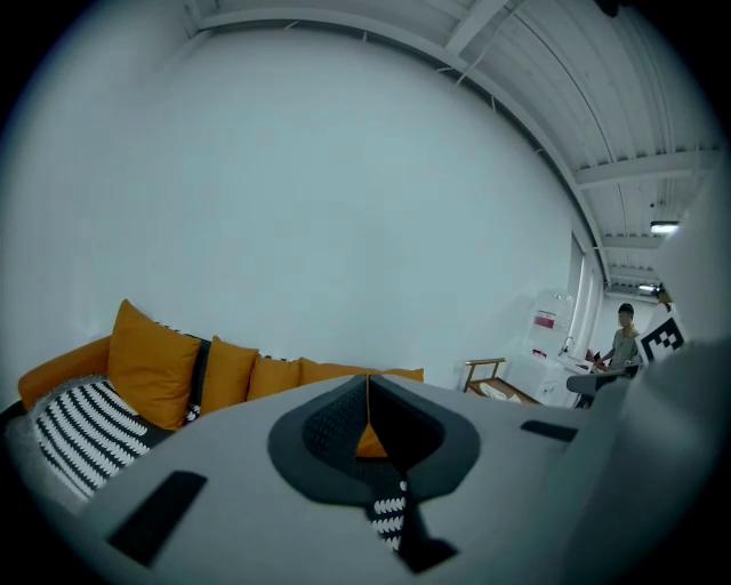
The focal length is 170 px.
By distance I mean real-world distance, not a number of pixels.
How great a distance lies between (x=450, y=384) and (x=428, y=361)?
0.268 meters

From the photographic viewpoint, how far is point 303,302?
2.079ft

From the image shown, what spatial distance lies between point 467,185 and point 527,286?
2.741ft

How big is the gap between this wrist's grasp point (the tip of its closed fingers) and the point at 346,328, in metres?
0.592

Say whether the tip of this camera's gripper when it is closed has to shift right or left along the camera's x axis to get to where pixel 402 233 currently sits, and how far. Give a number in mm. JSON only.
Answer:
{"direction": "right", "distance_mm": 146}

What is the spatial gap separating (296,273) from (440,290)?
25.23 inches

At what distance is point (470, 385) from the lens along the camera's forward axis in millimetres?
786

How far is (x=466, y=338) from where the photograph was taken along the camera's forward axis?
2.856 feet

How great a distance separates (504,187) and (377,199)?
0.920 metres

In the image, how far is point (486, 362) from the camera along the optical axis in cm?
82.9

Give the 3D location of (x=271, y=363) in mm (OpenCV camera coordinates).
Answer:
(-333, 251, 535)

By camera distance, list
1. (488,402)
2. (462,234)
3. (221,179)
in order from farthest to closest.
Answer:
(462,234) > (221,179) > (488,402)

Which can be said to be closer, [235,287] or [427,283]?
[235,287]

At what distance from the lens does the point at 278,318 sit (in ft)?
2.014

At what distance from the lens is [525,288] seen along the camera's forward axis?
0.976 metres

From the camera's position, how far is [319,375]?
1.861 ft

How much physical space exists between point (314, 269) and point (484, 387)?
101.5 centimetres

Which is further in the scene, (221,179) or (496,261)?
(496,261)

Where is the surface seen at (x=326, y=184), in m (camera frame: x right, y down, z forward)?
(-0.159, -0.425, 0.607)

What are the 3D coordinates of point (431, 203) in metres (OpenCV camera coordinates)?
(0.302, -0.413, 0.728)

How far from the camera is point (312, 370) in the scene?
1.884 feet

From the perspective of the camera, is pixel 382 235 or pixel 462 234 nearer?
pixel 382 235

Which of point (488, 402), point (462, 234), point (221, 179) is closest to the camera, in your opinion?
point (488, 402)

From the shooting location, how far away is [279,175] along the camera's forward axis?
21.88 inches

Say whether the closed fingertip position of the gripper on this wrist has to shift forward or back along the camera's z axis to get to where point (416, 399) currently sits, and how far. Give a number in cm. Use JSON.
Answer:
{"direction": "back", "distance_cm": 3.5}

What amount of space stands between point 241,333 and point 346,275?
474 millimetres

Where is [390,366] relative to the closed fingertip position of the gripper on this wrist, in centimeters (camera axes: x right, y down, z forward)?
(10.1, 29.0, 65.0)
